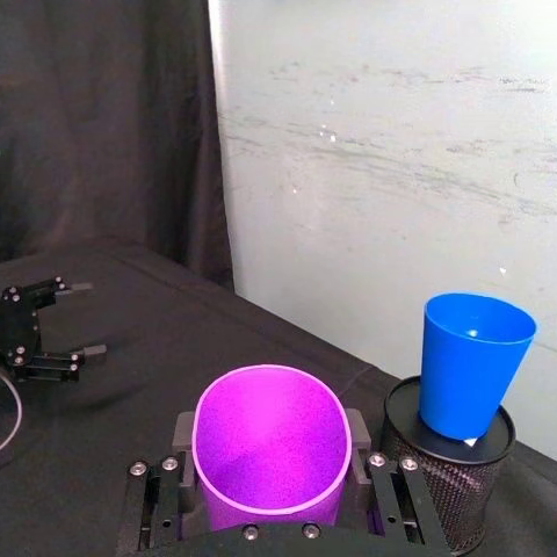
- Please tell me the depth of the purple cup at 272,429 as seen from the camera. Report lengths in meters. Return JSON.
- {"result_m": 0.169}
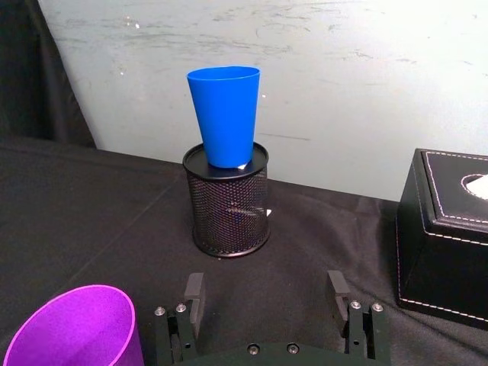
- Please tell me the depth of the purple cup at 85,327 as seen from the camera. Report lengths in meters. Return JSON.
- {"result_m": 0.191}
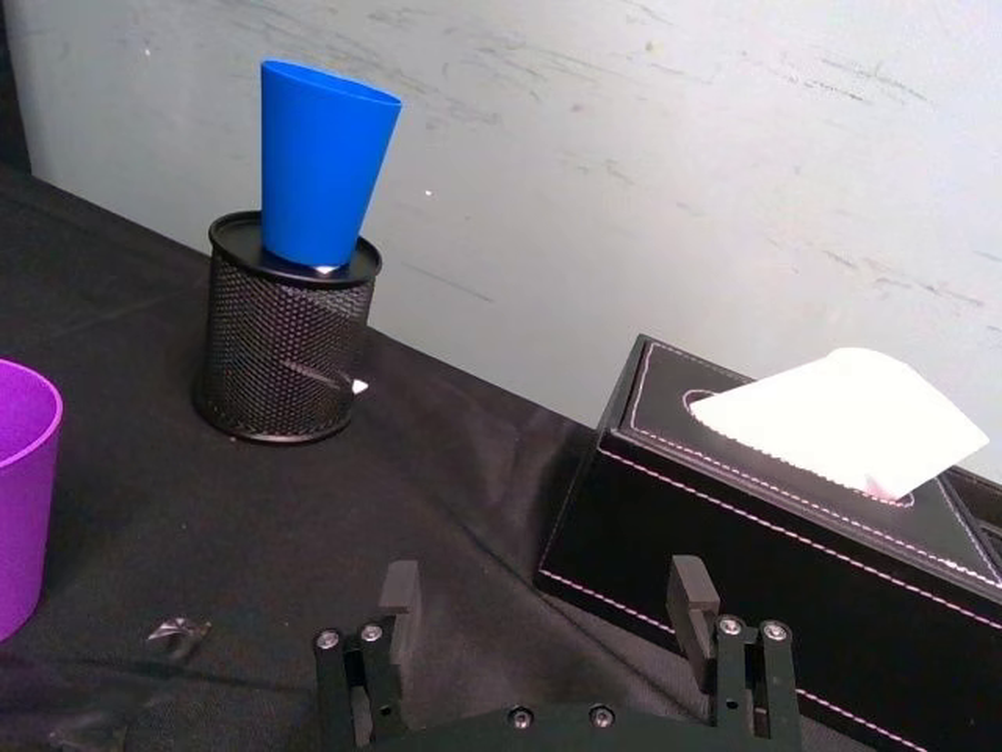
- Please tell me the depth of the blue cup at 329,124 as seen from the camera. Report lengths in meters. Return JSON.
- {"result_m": 0.259}
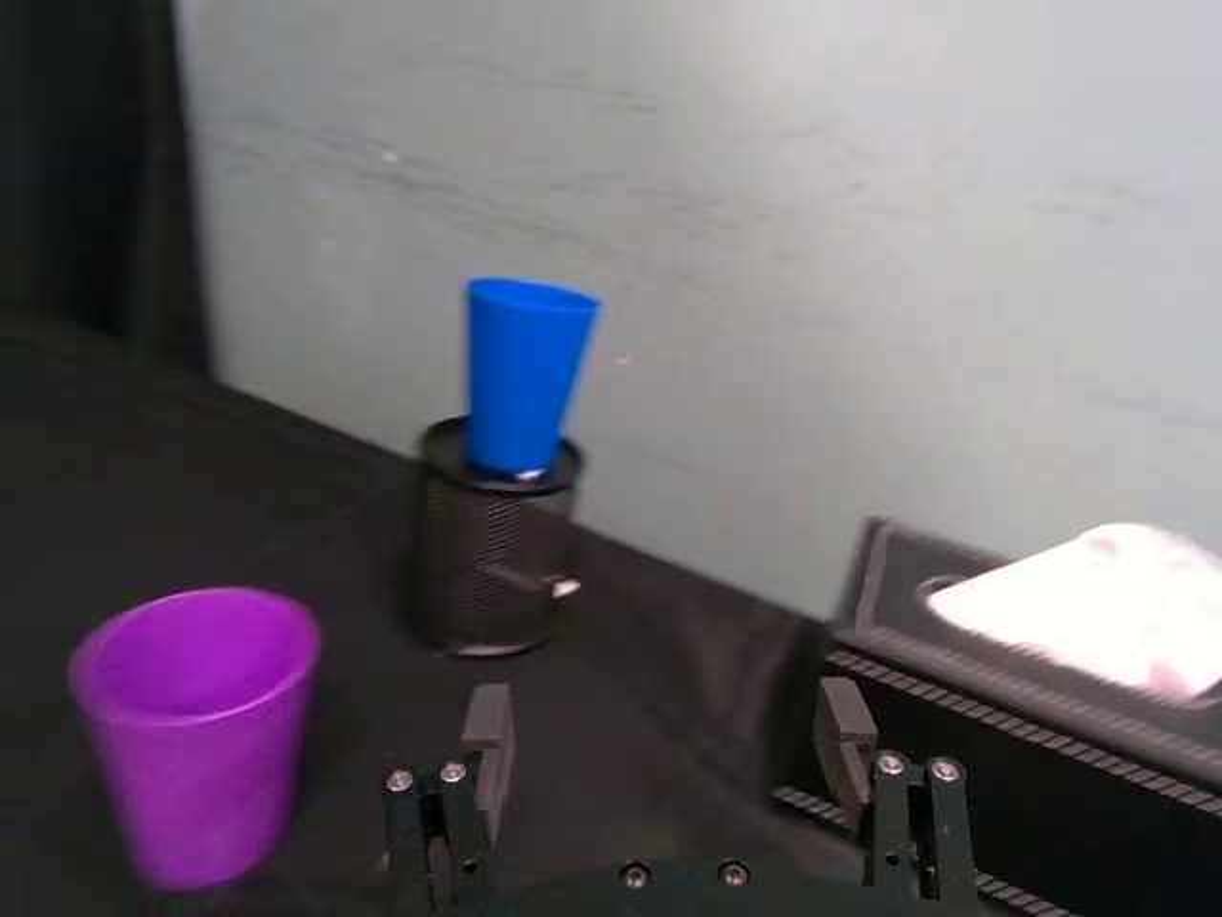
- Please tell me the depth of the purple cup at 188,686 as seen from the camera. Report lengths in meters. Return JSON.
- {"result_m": 0.254}
